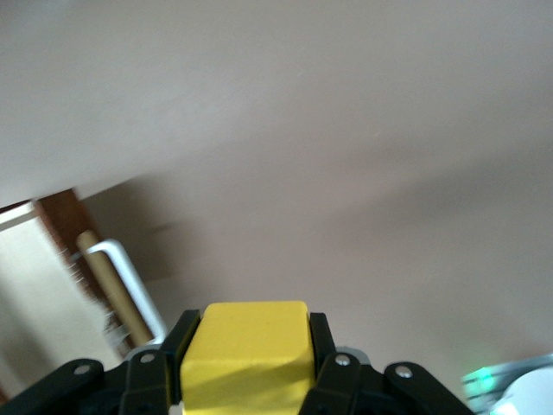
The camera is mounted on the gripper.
1. which of the drawer at 35,295 and the block at 246,350 does the camera see from farther away
A. the drawer
B. the block
A.
2. Which is further off, the handle at 130,277 or the point at 270,379?
A. the point at 270,379
B. the handle at 130,277
B.
3. What's the range from the camera to the point at 212,96?
A. 0.497 m
B. 0.941 m
A.
4. Now find how far the drawer at 35,295 is from the handle at 130,277.
A. 0.154 m
B. 0.308 m
A.
5. quick q: the point at 351,126 under 0.8 m from the cam?
A. Yes
B. No
A.
